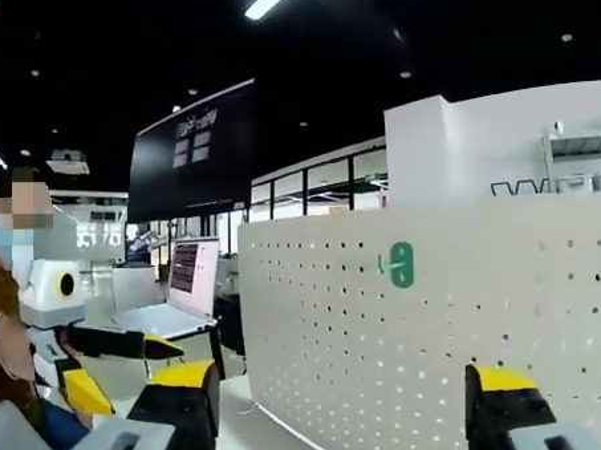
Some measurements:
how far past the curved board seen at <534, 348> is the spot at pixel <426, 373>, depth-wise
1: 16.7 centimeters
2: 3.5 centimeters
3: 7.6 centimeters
3: 7.6 centimeters
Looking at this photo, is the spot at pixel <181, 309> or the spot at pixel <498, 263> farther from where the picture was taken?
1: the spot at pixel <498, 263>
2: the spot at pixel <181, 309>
2: the spot at pixel <181, 309>
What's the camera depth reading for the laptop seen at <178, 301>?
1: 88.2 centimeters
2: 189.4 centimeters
1: 88.2 centimeters
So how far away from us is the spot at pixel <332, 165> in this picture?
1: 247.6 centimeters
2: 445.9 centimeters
2: 445.9 centimeters
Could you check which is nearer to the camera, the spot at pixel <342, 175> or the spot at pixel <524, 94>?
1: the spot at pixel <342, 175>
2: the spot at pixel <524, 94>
2: the spot at pixel <524, 94>
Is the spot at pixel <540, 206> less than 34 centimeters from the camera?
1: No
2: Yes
2: Yes
